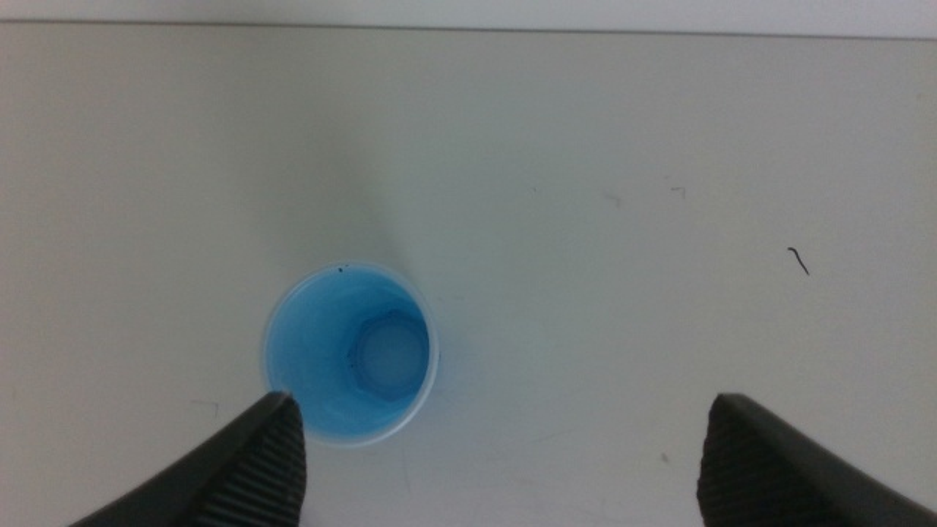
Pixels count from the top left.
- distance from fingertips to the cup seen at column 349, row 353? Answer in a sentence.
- Distance from the claw tips to the cup seen at column 349, row 353 is estimated at 228 mm.
